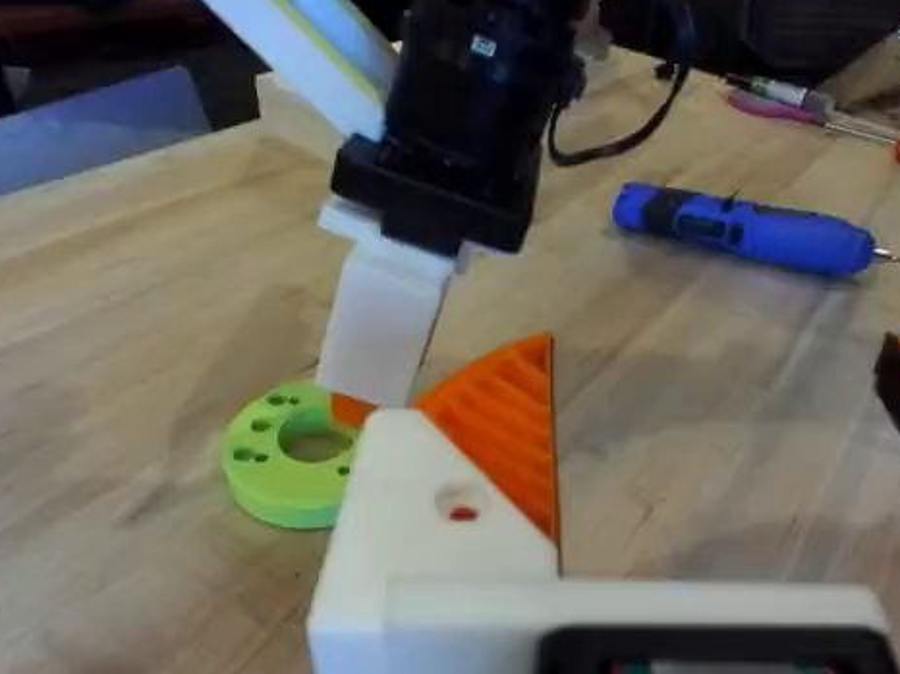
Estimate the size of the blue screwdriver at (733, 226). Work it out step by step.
Actual size ≈ 23.3 cm
Endpoints: (614, 203), (898, 260)
Size in pixels = √((898 − 614)² + (260 − 203)²) = 290 px
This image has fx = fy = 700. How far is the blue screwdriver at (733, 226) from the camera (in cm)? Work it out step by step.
Depth = focal length × actual size / size in pixels = 700 × 23.3 / 290 = 56.2 cm
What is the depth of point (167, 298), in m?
0.452
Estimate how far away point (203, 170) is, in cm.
59.4
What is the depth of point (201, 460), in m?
0.352
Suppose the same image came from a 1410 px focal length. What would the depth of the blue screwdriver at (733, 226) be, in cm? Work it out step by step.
Depth = focal length × actual size / size in pixels = 1410 × 23.3 / 290 = 113.3 cm
